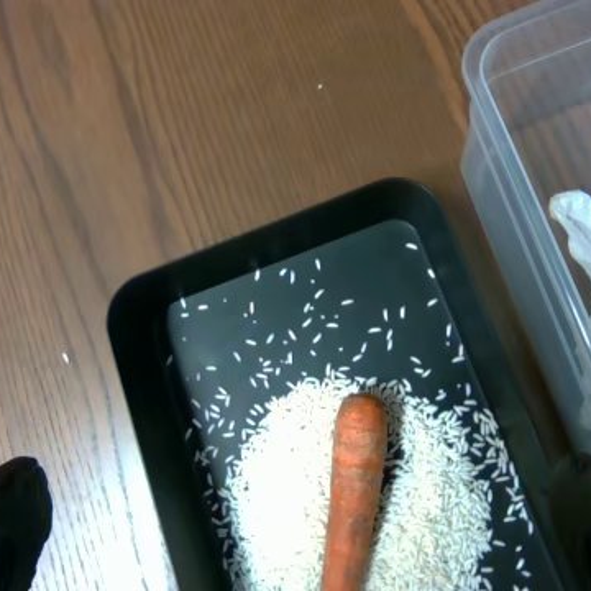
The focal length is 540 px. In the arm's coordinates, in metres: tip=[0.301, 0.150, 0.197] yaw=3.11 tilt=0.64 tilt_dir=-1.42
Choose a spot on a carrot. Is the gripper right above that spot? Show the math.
Carrot: pixel (361, 434)
Going straight down, the gripper lands at: (337, 423)
Offset right in the image ≈ 0.013 m
Offset up in the image ≈ -0.005 m
Image right, in the arm's axes = (cos(yaw), sin(yaw)) = (cos(3.11), sin(3.11)) = (-1.000, 0.032)
Image up, in the arm's axes = (-sin(yaw), cos(yaw)) = (-0.032, -1.000)
Move = offset right · image right + offset up · image up = 0.013 · (-1.000, 0.032) + (-0.005) · (-0.032, -1.000) = (-0.013, 0.005) m
Goal = tip + move = (0.301, 0.150) + (-0.013, 0.005) = (0.288, 0.155) m
Distance to move = √((-0.013)² + 0.005²) = 0.014 m
Lined up (within 0.02 m)? 0.014 < 0.02, so yes
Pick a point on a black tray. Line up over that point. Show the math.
Black tray: pixel (176, 339)
Going straight down, the gripper lands at: (337, 423)
Offset right in the image ≈ -0.096 m
Offset up in the image ≈ 0.045 m
Image right, in the arm's axes = (cos(yaw), sin(yaw)) = (cos(3.11), sin(3.11)) = (-1.000, 0.032)
Image up, in the arm's axes = (-sin(yaw), cos(yaw)) = (-0.032, -1.000)
Move = offset right · image right + offset up · image up = -0.096 · (-1.000, 0.032) + 0.045 · (-0.032, -1.000) = (0.095, -0.048) m
Goal = tip + move = (0.301, 0.150) + (0.095, -0.048) = (0.396, 0.102) m
Distance to move = √(0.095² + (-0.048)²) = 0.106 m
Already lined up (within 0.02 m)? 0.106 ≥ 0.02, so no
